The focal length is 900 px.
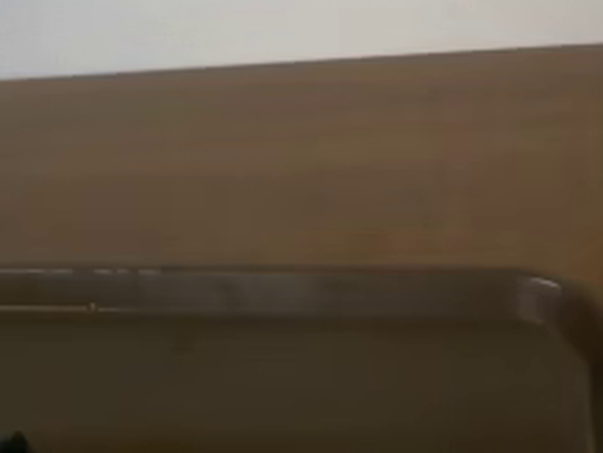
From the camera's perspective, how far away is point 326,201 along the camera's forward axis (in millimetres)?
481

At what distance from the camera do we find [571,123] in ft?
1.671

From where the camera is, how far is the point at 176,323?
0.414 m

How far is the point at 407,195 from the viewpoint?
47.3 centimetres

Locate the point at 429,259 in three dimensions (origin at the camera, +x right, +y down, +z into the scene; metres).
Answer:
(0.061, 0.016, 0.423)

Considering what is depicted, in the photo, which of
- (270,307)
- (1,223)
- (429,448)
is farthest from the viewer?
(1,223)

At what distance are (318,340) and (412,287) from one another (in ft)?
0.149

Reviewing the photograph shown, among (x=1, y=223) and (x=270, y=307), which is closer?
(x=270, y=307)

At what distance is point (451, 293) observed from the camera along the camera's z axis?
1.257 feet

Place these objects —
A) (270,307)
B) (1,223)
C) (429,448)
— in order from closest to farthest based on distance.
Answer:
(429,448), (270,307), (1,223)

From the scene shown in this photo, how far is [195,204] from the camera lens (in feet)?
1.637

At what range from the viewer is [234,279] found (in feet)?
1.367

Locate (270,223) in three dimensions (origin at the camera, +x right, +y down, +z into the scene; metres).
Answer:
(-0.014, -0.002, 0.471)

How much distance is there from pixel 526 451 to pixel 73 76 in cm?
47.1

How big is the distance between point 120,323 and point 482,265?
16.3cm

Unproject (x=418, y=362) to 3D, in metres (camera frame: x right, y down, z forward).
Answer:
(0.048, 0.054, 0.364)

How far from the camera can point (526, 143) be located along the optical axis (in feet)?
1.636

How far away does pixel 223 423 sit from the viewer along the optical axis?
35.7 cm

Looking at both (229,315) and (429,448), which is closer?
(429,448)

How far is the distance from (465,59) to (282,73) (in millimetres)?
127

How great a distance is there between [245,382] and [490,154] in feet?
0.665

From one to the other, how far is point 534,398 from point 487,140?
8.18 inches
